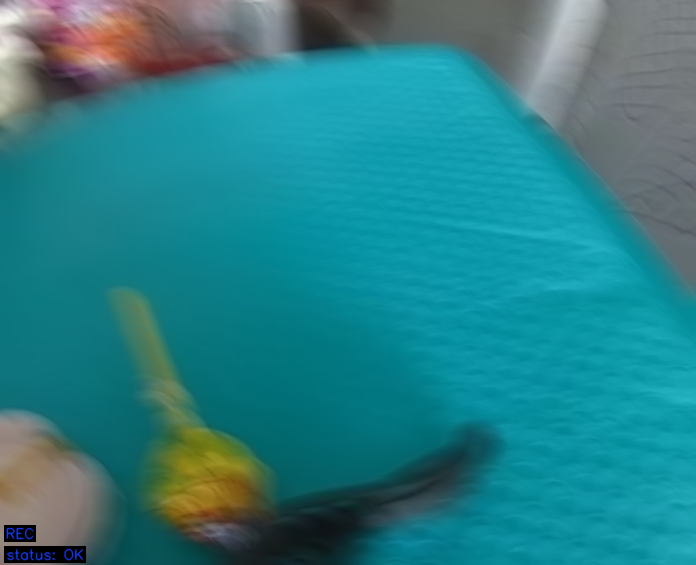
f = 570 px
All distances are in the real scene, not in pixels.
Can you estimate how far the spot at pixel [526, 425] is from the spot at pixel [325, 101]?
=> Straight line: 19.9 centimeters.
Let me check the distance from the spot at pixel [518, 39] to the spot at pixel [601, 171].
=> About 26.2 centimeters, straight-line.
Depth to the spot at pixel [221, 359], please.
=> Close to 16.8 centimeters.
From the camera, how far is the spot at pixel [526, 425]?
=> I'd estimate 14.3 centimeters.
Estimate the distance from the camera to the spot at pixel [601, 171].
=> Around 36.4 centimeters.
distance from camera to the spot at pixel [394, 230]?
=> That's 20.6 centimeters.
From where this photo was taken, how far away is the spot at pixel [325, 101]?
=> Somewhere near 28.2 centimeters.
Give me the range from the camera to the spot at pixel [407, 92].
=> 28.2 centimeters.
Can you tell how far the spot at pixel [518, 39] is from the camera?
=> The depth is 55.2 centimeters.
